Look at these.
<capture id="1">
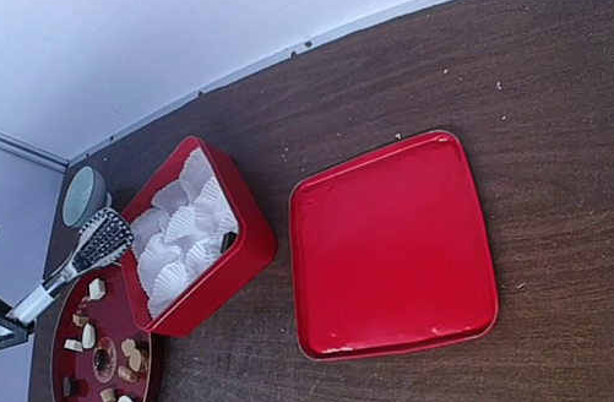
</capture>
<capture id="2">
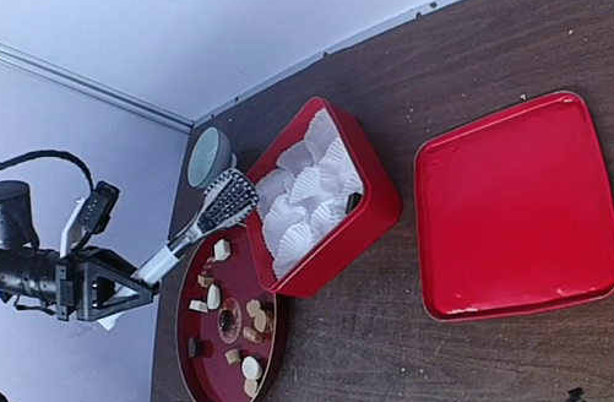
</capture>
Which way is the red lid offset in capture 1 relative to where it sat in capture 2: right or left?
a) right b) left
b)
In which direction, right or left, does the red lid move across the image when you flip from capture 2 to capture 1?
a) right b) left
b)
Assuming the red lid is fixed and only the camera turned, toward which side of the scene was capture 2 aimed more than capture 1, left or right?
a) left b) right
a)
